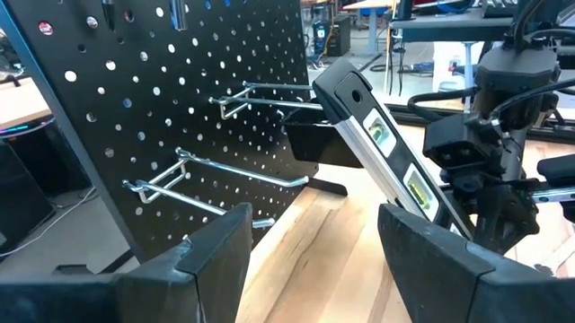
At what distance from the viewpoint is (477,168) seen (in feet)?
0.888

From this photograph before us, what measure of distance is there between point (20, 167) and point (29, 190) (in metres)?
0.164

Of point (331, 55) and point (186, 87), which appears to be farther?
point (331, 55)

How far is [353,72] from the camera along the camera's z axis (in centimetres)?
21.2

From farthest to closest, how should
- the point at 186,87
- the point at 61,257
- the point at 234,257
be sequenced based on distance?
the point at 61,257 > the point at 186,87 > the point at 234,257

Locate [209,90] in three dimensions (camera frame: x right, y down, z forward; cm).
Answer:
(-7.3, -6.7, 26.3)

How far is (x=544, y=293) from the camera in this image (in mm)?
45

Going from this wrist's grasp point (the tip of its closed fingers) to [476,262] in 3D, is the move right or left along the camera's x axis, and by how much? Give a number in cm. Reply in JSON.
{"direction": "right", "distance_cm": 3.0}

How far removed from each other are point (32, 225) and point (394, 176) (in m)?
2.518

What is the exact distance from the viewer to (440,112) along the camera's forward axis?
2.124 ft

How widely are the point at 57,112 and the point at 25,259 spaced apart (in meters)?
2.177

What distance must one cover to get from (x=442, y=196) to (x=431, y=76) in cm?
373.7

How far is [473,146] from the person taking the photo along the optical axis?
0.838ft

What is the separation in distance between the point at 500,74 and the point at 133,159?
0.333m

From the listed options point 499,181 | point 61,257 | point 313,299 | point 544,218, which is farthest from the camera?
point 61,257

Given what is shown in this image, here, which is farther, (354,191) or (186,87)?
(354,191)

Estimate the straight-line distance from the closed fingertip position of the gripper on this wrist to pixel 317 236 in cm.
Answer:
29.7

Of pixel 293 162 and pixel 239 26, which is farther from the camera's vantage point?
pixel 293 162

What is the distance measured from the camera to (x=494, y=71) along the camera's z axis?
0.913 feet

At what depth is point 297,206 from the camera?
45.3 cm

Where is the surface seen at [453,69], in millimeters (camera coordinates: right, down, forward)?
(1596, -928, 2822)

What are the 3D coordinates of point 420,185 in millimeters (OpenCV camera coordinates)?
(103, 17, 229)

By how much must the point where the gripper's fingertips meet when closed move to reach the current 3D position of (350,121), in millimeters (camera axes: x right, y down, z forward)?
(31, -48, 89)

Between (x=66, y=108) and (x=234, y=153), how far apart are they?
15.3cm

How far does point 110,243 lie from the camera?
1.750 meters

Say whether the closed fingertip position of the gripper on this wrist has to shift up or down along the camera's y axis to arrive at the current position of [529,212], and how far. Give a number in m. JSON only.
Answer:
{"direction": "down", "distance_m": 0.023}

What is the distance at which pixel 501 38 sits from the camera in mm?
875
